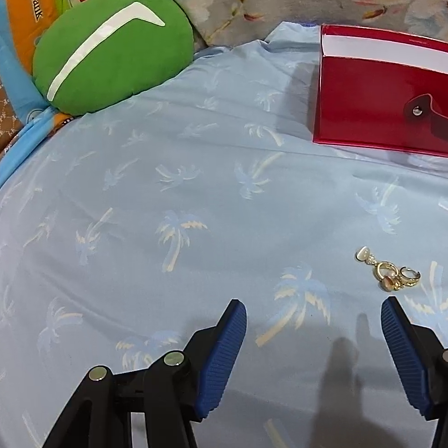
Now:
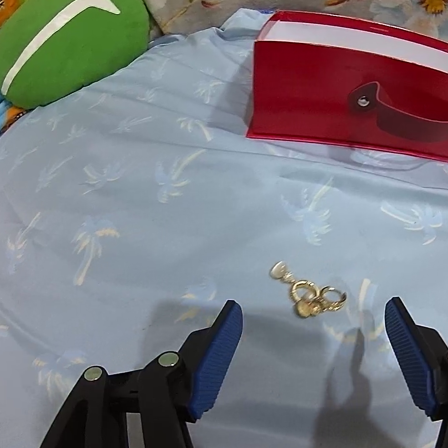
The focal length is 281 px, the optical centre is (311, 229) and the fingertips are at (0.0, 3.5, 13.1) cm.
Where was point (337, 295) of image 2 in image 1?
[412, 273]
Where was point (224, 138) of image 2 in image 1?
[294, 143]
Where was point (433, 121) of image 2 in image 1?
out of view
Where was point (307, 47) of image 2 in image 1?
[367, 62]
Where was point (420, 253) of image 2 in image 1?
out of view
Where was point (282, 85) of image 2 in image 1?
[346, 97]
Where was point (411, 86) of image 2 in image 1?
out of view
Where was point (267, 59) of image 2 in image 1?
[332, 74]
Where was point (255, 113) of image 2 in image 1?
[321, 121]
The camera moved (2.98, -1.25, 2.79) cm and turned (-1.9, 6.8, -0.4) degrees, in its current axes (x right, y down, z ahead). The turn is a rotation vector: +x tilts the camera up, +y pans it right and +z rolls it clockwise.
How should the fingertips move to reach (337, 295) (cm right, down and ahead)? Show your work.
Match in image 1: (412, 273)
Lens distortion: too large to triangulate
Depth ≈ 15.0 cm
Right of the camera = (x - centre x) * depth / focal length = (337 - 311) * 15.0 / 281 = 1.4 cm
Down from the camera = (y - centre y) * depth / focal length = (295 - 229) * 15.0 / 281 = 3.5 cm
From the fingertips = (right, down, depth) - fingertips = (1.4, 3.5, 15.0) - (0.0, 3.5, 13.1) = (1.4, 0.0, 1.9) cm
Between the fingers? no
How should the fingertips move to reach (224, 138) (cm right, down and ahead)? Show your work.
Match in image 1: (294, 143)
Lens distortion: too large to triangulate
Depth ≈ 23.3 cm
Right of the camera ≈ -7.8 cm
Down from the camera ≈ -8.1 cm
From the fingertips = (right, down, depth) - fingertips = (-7.8, -8.1, 23.3) - (0.0, 3.5, 13.1) = (-7.8, -11.6, 10.2) cm
Between the fingers? no
